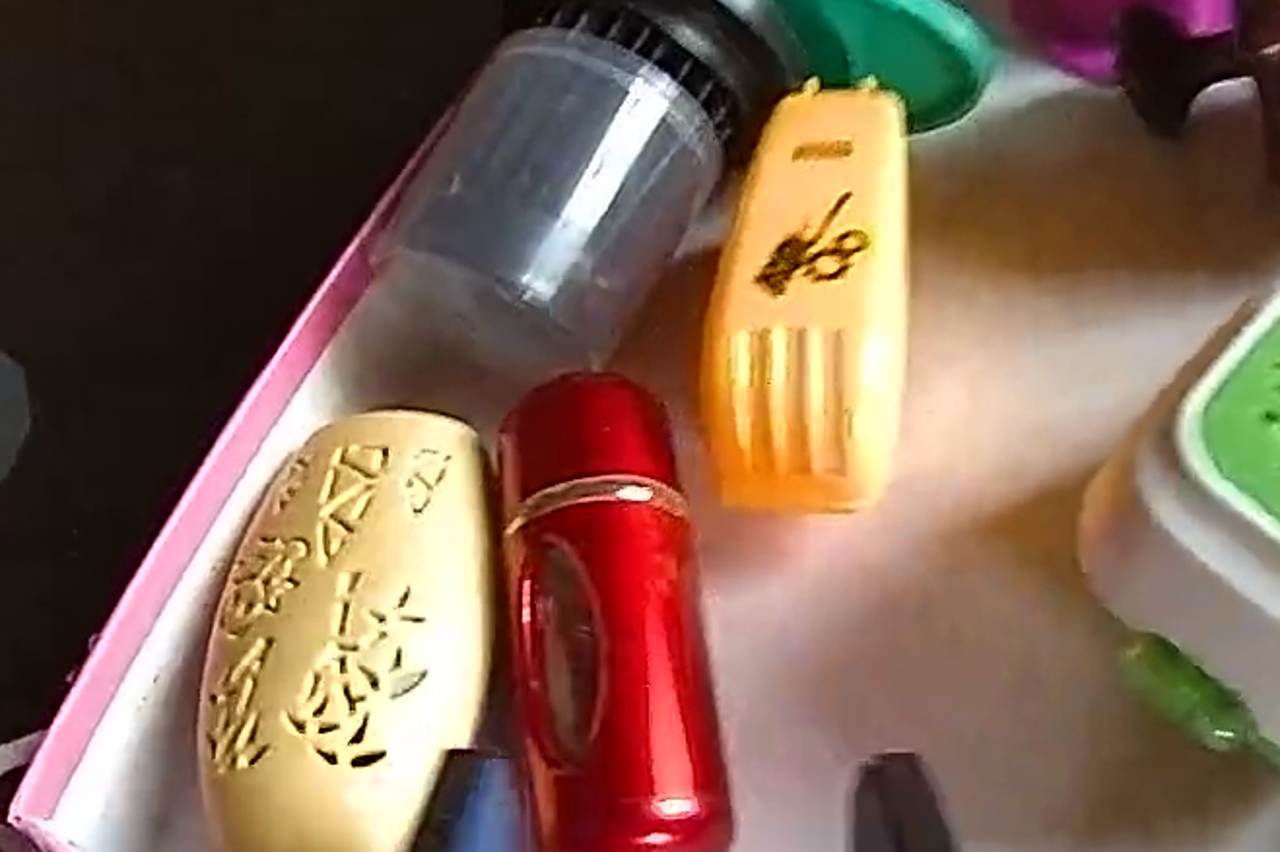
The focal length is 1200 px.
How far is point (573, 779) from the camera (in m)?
0.14
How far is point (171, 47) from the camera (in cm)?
31.3
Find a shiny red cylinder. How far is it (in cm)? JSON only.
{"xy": [622, 738], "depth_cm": 13.9}
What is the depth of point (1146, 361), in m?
0.18
